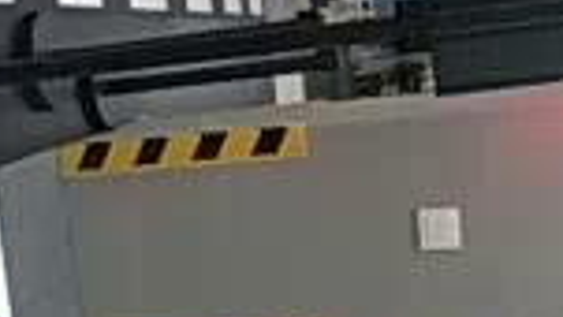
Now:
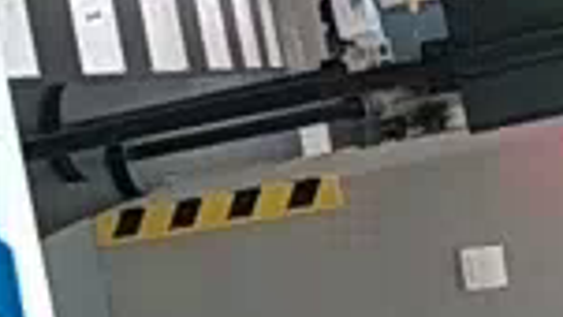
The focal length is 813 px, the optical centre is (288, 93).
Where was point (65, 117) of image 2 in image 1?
[37, 46]
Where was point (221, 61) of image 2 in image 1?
[201, 3]
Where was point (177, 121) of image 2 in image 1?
[150, 59]
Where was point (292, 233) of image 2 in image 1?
[256, 179]
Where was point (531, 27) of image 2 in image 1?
out of view
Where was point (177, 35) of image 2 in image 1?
out of view
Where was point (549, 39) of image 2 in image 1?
[523, 9]
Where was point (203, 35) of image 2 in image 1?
out of view
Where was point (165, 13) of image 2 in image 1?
out of view
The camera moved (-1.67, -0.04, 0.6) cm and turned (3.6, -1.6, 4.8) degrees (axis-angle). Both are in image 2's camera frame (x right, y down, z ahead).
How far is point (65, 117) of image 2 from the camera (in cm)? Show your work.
Same point in image 1: (37, 46)
Lens distortion: small
With the camera's turn undone = (37, 46) rotated by (-3.6, 1.6, -4.8) degrees = (61, 117)
Disparity in x = 61 - 65 = -4 px, too small to triangulate
Depth ~ 252.4 cm
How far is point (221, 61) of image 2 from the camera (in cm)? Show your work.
Same point in image 1: (201, 3)
Lens distortion: small
With the camera's turn undone = (201, 3) rotated by (-3.6, 1.6, -4.8) degrees = (219, 61)
Disparity in x = 219 - 221 = -2 px, too small to triangulate
Depth ~ 460.0 cm
